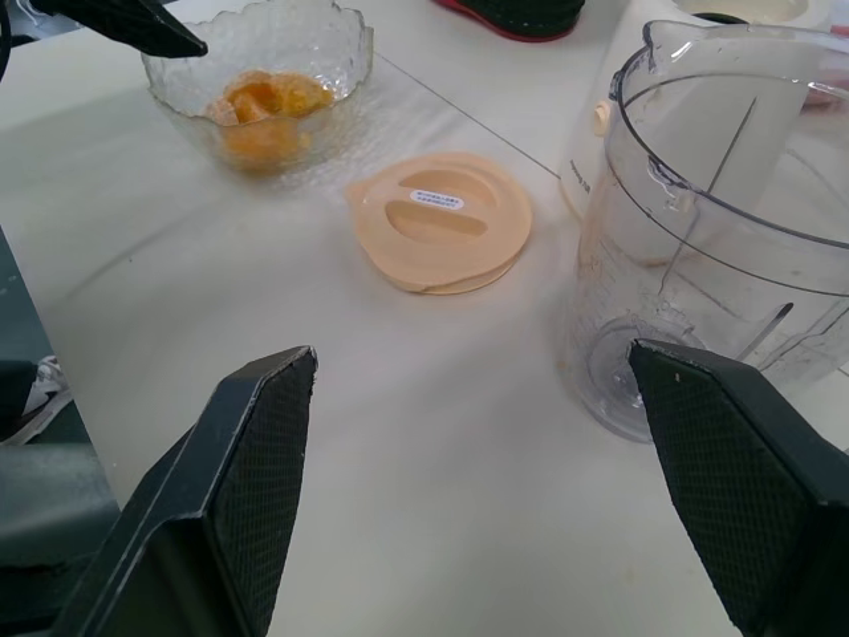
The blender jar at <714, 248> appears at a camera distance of 16.3 centimetres.
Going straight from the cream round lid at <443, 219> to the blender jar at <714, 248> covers 22.9 centimetres.
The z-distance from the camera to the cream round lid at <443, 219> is 37.4 centimetres.
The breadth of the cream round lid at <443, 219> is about 12.8 centimetres.
